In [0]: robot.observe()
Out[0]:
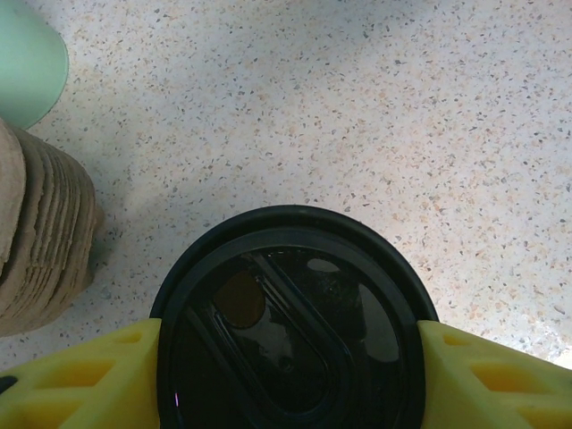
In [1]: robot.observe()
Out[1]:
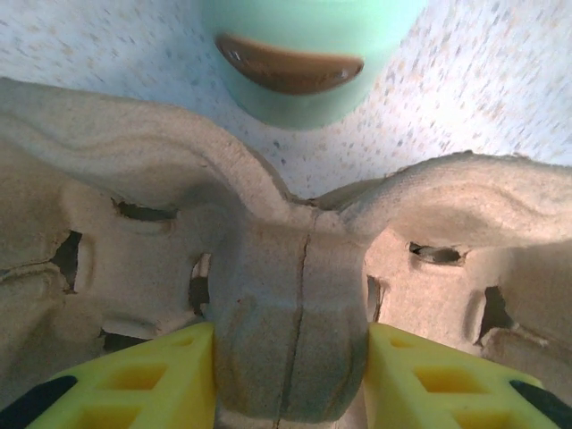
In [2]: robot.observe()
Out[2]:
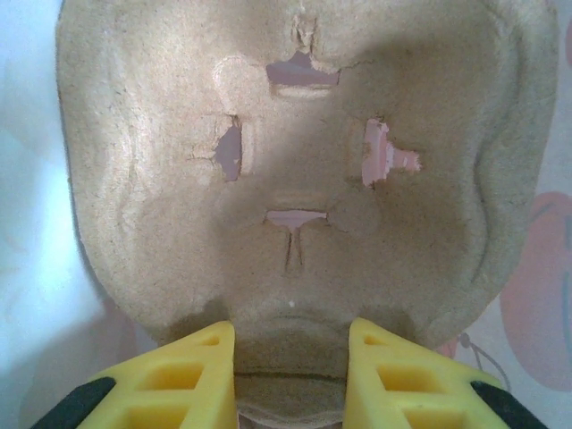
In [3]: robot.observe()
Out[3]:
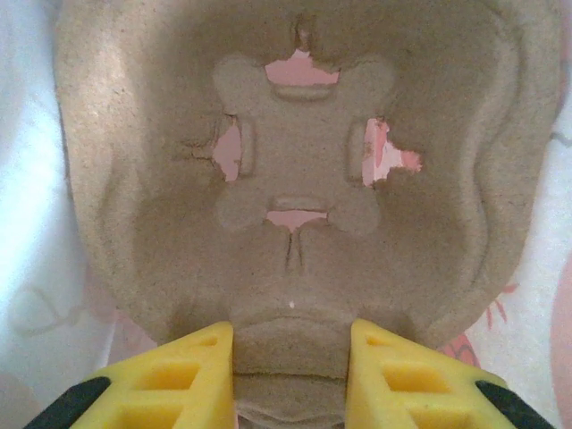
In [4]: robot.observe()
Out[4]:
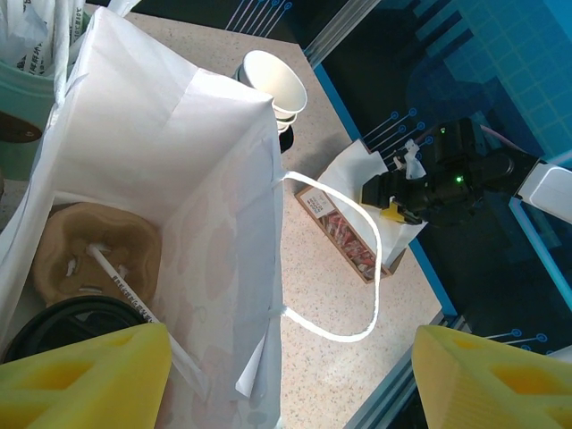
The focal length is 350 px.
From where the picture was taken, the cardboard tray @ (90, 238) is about 361 millimetres away.
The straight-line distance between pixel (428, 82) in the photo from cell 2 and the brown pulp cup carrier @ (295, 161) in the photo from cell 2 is 46 millimetres.
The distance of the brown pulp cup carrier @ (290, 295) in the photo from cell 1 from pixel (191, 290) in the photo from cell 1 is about 38 millimetres.
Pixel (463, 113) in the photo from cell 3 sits 81 millimetres from the camera.
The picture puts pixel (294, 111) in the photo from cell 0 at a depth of 242 millimetres.
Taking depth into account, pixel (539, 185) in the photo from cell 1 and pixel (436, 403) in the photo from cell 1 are 51 millimetres apart.
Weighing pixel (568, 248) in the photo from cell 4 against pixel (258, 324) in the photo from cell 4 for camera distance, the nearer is pixel (258, 324) in the photo from cell 4.
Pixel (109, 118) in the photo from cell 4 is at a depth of 238 millimetres.
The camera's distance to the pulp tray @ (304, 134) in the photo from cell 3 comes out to 114 millimetres.
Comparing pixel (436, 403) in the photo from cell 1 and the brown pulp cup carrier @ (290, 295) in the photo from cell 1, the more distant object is the brown pulp cup carrier @ (290, 295) in the photo from cell 1.
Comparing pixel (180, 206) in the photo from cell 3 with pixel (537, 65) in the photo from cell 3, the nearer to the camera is pixel (537, 65) in the photo from cell 3.
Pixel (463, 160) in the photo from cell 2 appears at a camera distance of 80 millimetres.
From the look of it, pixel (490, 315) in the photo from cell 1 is 111 millimetres from the camera.
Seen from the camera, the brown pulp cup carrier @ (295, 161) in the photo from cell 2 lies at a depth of 115 millimetres.
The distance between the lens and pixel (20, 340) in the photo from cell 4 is 210 millimetres.
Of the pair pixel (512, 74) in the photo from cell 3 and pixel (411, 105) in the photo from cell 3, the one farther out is pixel (411, 105) in the photo from cell 3.
